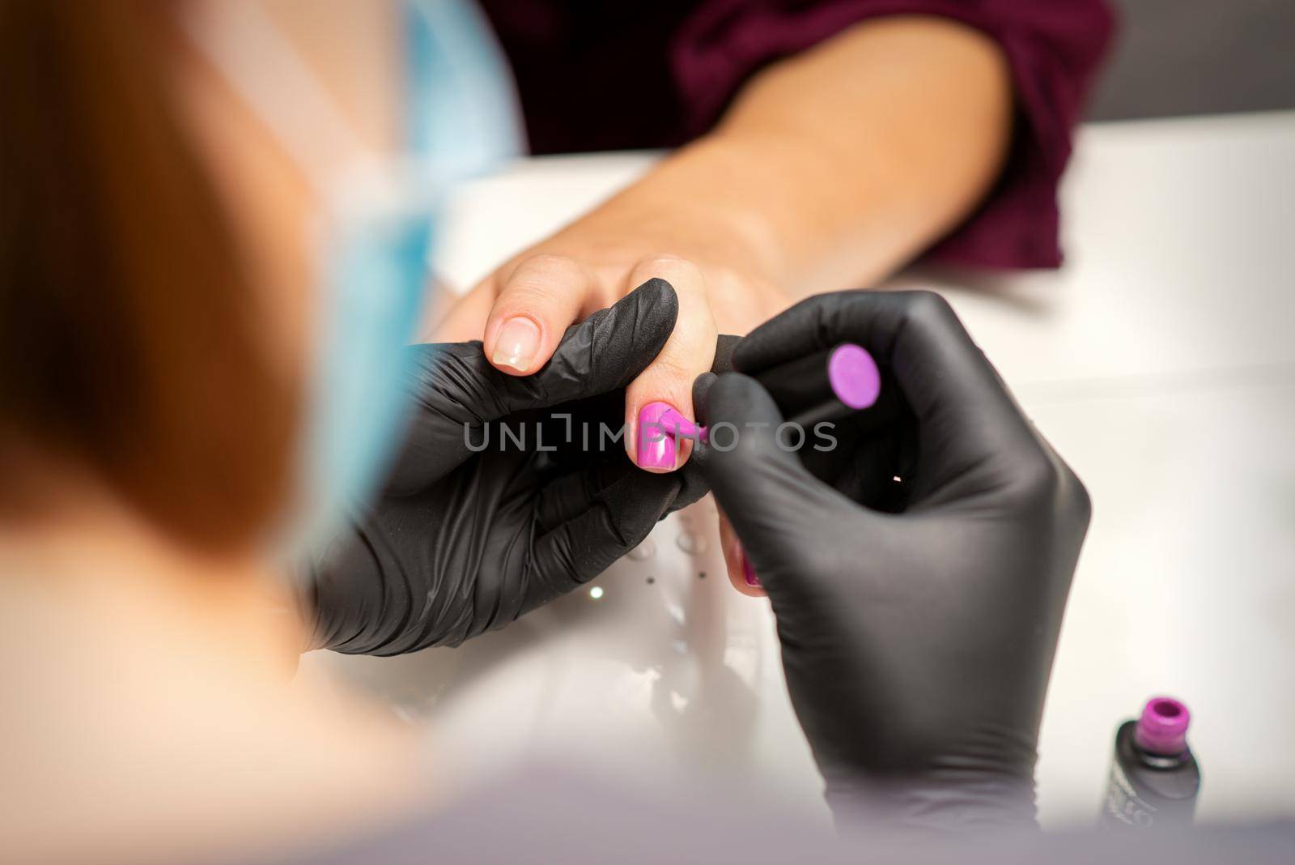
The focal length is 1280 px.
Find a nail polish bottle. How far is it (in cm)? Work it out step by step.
Pixel: (1152, 771)
Endpoints: (1143, 828), (1165, 696)
Apparent size = √((1165 − 1143)² + (828 − 696)²) = 134 px
Real size ≈ 4.1 cm
Distance = focal length × real size ÷ apparent size = 1280 × 4.1 ÷ 134 = 39.2 cm
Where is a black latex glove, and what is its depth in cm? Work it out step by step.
Pixel: (906, 564)
Endpoints: (848, 296), (961, 824)
Apparent size = √((961 − 848)² + (824 − 296)²) = 540 px
Real size ≈ 14.8 cm
Distance = focal length × real size ÷ apparent size = 1280 × 14.8 ÷ 540 = 35.1 cm
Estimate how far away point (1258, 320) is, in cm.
55.0
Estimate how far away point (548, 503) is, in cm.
46.1
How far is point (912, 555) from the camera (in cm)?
34.9
